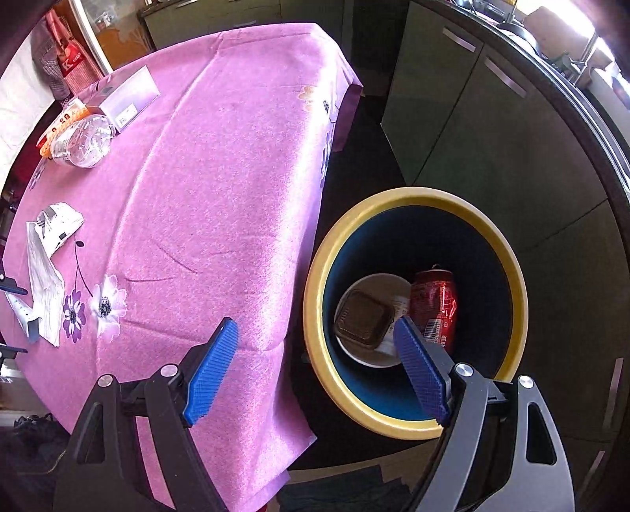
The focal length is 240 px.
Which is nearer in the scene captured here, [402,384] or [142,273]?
[142,273]

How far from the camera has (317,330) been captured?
17.4 cm

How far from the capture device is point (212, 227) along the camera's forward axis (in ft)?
0.504

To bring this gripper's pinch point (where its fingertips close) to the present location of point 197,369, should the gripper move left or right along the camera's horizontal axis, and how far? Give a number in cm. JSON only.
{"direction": "left", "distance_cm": 4.3}

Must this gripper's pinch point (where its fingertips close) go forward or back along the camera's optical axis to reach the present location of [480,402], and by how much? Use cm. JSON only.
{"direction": "back", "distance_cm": 7.8}

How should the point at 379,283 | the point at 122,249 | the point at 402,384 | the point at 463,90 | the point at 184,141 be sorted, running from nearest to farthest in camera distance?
the point at 122,249 → the point at 184,141 → the point at 402,384 → the point at 379,283 → the point at 463,90

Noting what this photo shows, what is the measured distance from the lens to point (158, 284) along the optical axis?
0.142m

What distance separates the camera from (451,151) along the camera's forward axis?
1.770 feet

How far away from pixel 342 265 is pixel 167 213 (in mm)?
172

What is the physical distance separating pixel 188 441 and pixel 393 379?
0.278 m

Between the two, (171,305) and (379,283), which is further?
(379,283)

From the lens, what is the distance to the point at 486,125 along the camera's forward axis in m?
0.372

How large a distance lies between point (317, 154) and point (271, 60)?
16.7 cm

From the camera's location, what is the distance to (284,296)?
0.152 meters

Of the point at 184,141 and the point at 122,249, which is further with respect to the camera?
the point at 184,141

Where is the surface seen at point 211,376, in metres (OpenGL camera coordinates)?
(-0.040, -0.046, -0.082)

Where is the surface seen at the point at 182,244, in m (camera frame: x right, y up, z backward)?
(-0.090, 0.011, -0.150)

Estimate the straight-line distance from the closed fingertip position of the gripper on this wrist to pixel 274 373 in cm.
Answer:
4.7

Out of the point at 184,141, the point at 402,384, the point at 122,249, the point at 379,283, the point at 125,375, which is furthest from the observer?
the point at 379,283

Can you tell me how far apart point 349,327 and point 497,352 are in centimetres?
19.5

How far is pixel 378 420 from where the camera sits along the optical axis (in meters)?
0.152

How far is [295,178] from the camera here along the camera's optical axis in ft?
0.542

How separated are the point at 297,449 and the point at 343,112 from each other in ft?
1.808

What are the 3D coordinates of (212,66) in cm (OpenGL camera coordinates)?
(-13.4, 25.8, -22.7)

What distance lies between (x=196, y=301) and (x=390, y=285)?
26.2 centimetres

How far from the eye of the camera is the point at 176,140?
0.182m

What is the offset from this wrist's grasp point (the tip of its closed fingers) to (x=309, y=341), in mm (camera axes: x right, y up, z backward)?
(-4, -24, -43)
